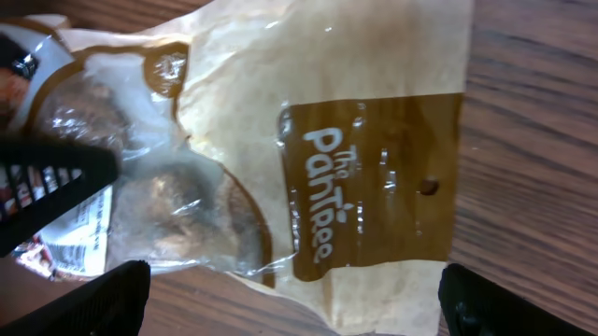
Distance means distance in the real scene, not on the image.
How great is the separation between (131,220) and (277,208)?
78 mm

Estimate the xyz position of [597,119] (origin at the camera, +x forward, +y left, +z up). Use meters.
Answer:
(0.096, -0.096, 0.015)

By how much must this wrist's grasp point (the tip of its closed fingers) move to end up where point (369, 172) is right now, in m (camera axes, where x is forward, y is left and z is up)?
(0.023, -0.029, 0.033)

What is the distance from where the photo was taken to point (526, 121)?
102 millimetres

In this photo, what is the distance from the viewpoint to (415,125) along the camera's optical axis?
0.11m

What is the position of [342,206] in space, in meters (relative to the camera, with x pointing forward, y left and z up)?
(0.126, -0.019, -0.017)

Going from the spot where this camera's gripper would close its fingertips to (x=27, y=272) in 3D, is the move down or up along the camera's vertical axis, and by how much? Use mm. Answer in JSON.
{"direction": "down", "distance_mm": 54}

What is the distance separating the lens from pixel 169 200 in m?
0.14

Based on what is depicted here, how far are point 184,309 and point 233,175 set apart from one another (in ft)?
0.40

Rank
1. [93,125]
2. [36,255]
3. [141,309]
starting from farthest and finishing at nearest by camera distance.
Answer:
[36,255]
[93,125]
[141,309]

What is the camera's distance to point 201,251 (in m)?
0.15

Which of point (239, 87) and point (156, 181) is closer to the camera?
point (239, 87)

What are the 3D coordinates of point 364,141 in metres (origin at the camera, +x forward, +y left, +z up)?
(0.115, -0.026, 0.010)

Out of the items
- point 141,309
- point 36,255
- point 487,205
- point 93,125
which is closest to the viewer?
point 141,309

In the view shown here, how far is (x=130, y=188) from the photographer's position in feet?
0.48

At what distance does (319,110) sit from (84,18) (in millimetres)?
128

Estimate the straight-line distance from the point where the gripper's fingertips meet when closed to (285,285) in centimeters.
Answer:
5.7

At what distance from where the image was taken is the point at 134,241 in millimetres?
155

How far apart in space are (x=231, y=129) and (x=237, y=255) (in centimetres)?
6.1

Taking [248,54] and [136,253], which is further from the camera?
[136,253]

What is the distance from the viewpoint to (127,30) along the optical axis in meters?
0.14

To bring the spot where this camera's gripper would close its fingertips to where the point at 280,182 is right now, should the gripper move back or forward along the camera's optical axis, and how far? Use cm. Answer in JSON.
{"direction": "forward", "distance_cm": 3.4}

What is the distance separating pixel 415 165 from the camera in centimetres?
11.5

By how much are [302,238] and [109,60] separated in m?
0.11

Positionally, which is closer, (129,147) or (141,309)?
(141,309)

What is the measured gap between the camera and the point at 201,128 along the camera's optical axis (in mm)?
129

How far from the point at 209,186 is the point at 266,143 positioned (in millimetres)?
35
